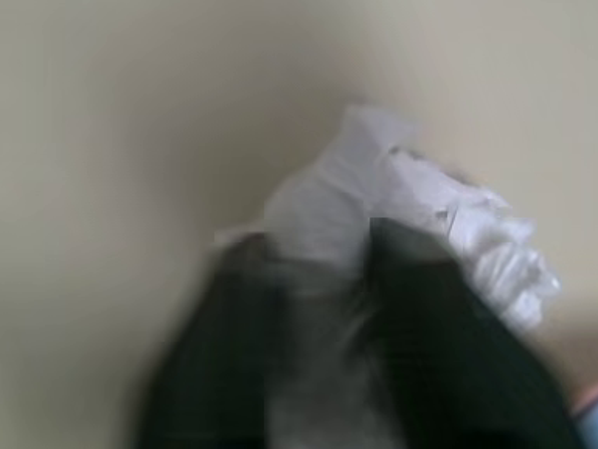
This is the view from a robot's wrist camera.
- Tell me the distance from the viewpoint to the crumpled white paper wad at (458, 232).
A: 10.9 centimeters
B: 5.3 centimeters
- A: 10.9 centimeters
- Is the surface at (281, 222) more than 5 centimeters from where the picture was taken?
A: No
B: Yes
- B: Yes
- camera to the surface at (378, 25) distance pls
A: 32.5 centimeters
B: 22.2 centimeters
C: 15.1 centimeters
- C: 15.1 centimeters
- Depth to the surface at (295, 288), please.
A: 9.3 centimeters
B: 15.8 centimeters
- A: 9.3 centimeters
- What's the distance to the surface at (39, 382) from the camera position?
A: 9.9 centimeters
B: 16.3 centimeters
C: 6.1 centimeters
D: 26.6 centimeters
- A: 9.9 centimeters
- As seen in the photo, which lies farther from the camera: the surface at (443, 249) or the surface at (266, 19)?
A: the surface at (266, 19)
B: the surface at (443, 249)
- A: the surface at (266, 19)
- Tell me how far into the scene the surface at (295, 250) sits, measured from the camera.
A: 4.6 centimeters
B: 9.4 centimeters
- B: 9.4 centimeters
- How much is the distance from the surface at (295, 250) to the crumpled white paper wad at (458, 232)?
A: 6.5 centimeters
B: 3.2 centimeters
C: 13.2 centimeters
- B: 3.2 centimeters
